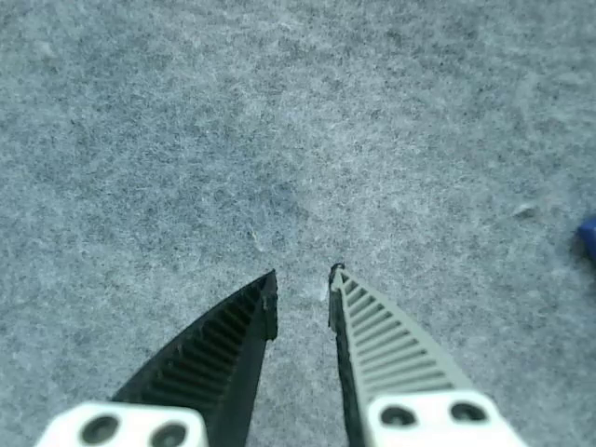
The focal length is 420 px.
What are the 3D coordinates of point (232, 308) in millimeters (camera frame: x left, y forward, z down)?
(17, 111, 22)

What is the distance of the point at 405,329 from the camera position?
0.098 meters

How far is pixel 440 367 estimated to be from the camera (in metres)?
0.085

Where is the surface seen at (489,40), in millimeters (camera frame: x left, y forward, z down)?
(-65, 143, -62)

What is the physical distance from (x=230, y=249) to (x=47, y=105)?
0.087m

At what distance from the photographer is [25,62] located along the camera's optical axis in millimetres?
157

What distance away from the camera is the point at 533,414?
0.150 m

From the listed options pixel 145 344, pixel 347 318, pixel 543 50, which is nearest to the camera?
pixel 347 318

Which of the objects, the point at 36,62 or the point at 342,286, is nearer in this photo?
the point at 342,286

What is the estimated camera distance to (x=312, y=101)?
14.9 cm

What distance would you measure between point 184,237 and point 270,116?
0.055 meters

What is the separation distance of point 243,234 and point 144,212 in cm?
3.8

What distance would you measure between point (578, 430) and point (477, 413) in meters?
0.110

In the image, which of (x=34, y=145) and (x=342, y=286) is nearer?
(x=342, y=286)

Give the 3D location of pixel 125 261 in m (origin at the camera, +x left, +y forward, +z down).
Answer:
(0.065, 0.160, 0.014)

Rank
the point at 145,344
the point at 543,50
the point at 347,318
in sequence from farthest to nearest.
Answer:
the point at 145,344
the point at 543,50
the point at 347,318

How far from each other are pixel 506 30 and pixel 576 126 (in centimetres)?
4.0

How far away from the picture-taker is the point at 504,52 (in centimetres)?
14.2

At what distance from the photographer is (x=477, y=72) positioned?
0.144 m

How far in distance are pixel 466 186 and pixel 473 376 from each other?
0.068 m

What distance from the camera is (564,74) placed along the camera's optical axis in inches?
5.55

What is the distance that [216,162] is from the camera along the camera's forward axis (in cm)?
15.4

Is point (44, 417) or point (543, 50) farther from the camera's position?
point (44, 417)
